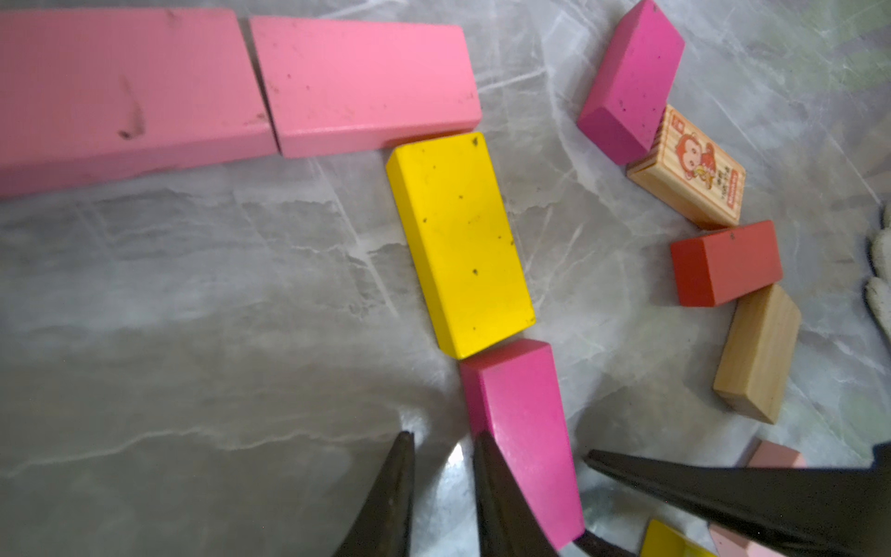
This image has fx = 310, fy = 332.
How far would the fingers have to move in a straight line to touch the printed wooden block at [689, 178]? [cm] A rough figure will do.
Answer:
about 15 cm
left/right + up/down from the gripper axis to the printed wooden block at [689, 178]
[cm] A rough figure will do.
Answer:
right 11 cm, up 6 cm
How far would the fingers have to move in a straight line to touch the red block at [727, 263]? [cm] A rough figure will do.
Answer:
about 15 cm
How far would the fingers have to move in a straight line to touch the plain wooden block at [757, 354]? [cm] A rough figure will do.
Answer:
about 16 cm
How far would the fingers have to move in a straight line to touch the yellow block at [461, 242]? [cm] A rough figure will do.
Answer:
about 6 cm
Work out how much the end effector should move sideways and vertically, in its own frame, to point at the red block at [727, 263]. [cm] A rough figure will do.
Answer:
right 13 cm, up 3 cm
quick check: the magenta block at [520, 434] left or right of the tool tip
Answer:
right
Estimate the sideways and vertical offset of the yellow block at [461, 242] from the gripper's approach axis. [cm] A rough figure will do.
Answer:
right 1 cm, up 5 cm
